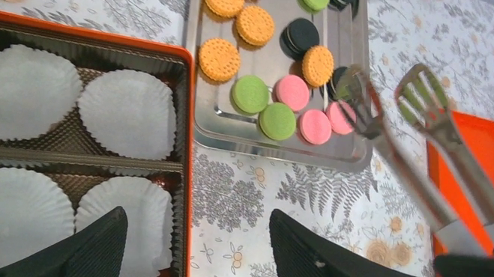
**Which is the narrower of the two in the real world, the green cookie near (249, 91) or the pleated white paper liner near (16, 92)?**
The green cookie.

**Imagine someone sliding the pleated white paper liner near (16, 92) over to the metal tray near (227, 131). Right or left, in the image?**
Right.

**right or left: where does the green cookie near (249, 91) have to go to get to the pleated white paper liner near (16, 92)?**
Left.

